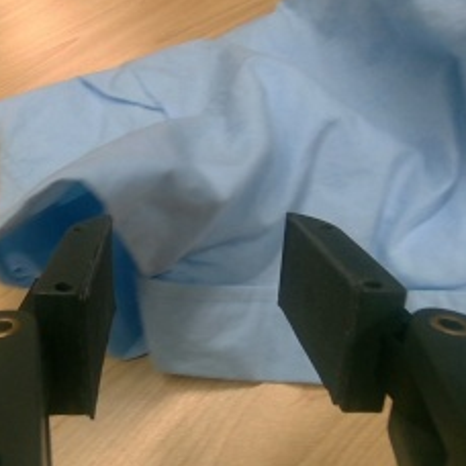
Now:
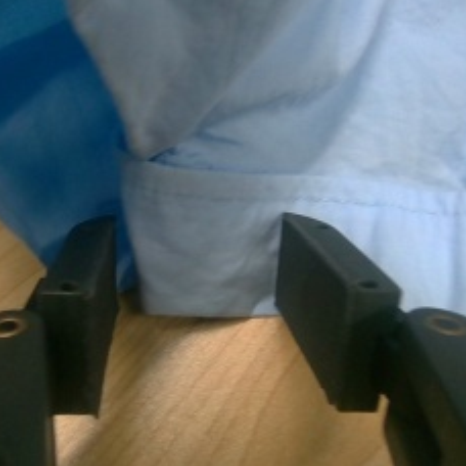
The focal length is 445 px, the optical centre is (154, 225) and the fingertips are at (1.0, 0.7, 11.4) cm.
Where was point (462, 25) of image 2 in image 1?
[361, 187]
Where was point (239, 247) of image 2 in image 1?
[212, 331]
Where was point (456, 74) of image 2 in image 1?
[358, 219]
